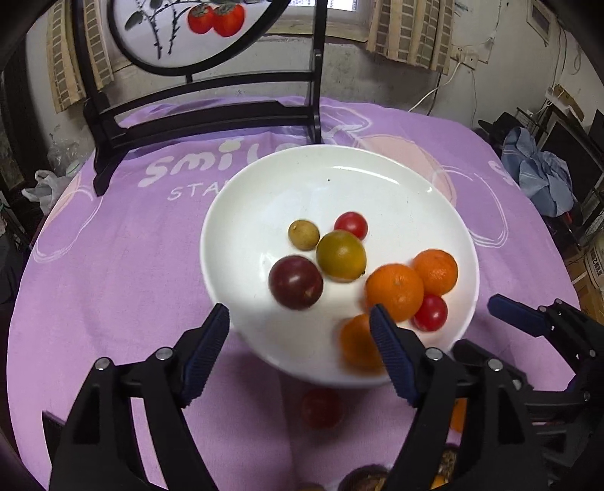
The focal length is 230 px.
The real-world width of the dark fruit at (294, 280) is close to 3.5 centimeters.
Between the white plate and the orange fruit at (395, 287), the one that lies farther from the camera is the white plate.
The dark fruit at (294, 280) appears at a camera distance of 14.9 centimeters.
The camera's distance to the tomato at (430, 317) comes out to 14.8 centimeters.
